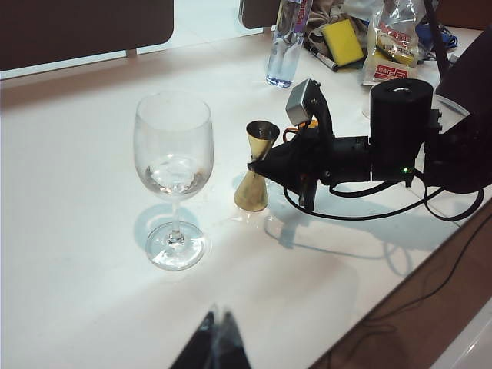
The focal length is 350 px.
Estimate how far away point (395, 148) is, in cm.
38.2
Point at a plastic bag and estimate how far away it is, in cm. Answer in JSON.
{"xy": [392, 59], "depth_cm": 80.5}
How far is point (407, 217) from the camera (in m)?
0.540
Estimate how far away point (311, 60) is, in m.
0.903
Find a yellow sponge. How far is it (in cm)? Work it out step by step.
Pixel: (339, 34)
Endpoints: (334, 23), (350, 62)
Size in the image = sqrt((350 - 334)^2 + (62 - 23)^2) = 42 px
True size: about 10.3 cm
Depth = focal length * true size / size in the image = 350 * 10.3 / 42 = 85.8 cm
